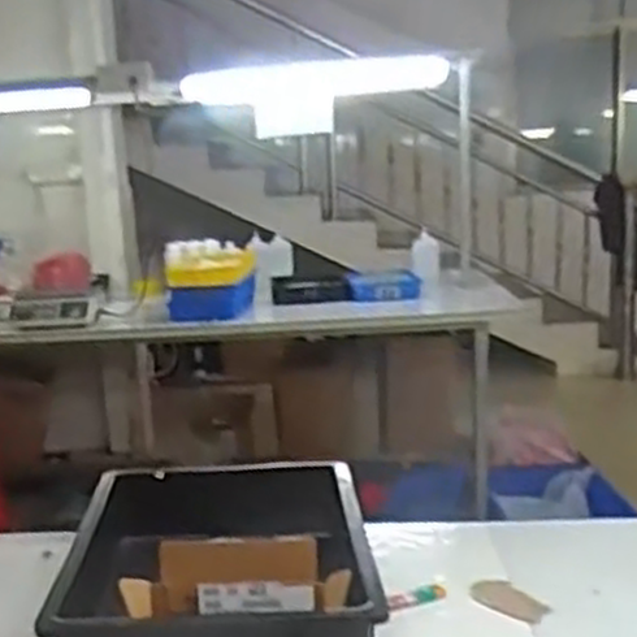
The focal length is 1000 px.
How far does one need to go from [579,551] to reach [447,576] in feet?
0.563

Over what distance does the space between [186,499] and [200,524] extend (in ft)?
0.121

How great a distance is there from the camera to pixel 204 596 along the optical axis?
2.875ft

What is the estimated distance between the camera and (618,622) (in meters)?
1.020

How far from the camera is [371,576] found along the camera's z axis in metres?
0.940

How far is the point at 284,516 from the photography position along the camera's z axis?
49.12 inches

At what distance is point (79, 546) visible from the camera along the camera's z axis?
1029 millimetres

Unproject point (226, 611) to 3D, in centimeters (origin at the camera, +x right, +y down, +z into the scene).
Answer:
(-8.2, 26.3, 87.5)

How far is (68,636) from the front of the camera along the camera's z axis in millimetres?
863

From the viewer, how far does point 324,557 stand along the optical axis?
1.001 m

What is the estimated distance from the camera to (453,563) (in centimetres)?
115.1

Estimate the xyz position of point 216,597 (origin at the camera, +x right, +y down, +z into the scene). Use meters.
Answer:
(-0.091, 0.251, 0.878)

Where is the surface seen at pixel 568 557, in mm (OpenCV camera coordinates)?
(289, 278, 1168)

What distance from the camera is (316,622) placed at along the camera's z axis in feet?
2.871

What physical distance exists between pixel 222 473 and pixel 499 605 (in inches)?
15.92

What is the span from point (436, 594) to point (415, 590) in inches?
0.89
